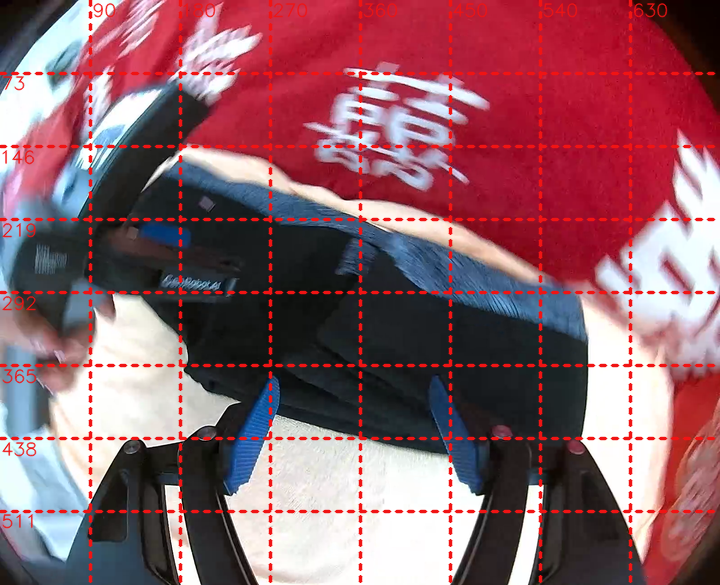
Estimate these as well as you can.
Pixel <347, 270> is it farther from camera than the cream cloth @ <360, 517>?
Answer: yes
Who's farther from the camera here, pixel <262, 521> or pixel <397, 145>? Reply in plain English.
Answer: Pixel <397, 145>.
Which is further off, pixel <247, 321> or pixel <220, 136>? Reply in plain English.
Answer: The more distant is pixel <220, 136>.
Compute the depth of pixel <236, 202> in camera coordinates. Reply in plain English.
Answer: It's roughly 31.1 cm from the lens.
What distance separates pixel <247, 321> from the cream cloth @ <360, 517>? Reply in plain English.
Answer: approx 17.2 cm
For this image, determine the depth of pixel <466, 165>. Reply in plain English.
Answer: I'd estimate 23.6 cm.
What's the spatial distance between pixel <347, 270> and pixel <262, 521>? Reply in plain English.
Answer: approx 21.4 cm
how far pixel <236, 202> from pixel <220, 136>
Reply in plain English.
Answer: roughly 16.2 cm
